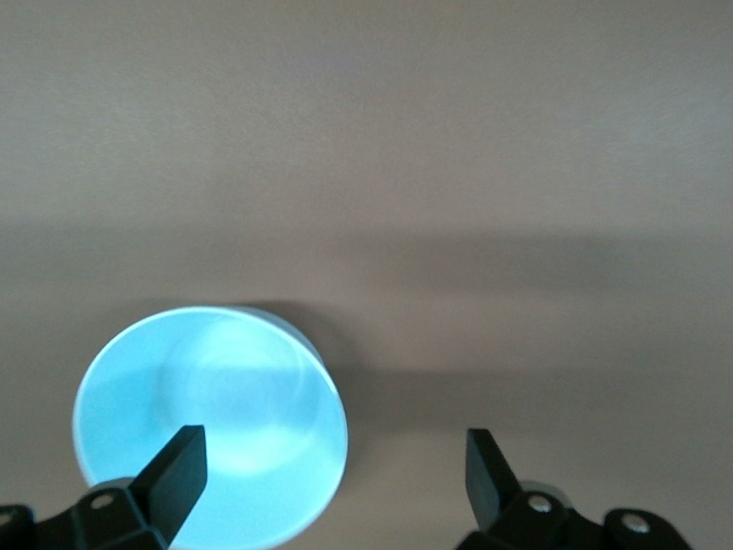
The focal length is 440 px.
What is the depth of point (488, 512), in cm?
12.0
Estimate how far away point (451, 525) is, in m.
0.24
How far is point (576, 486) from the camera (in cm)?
24.1
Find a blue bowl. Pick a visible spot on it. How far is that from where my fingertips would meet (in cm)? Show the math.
Where the fingertips would meet: pixel (340, 438), depth ≈ 16.4 cm
Blue bowl: pixel (233, 371), depth ≈ 22.8 cm
Forward = object depth - fingertip depth = 22.8 - 16.4 = 6.4 cm
Right of the fingertips ≈ -6.0 cm
Down from the fingertips ≈ -1.1 cm
Distance = sqrt(forward^2 + right^2 + down^2) = sqrt(6.4^2 + (-6.0)^2 + (-1.1)^2) = 8.8 cm
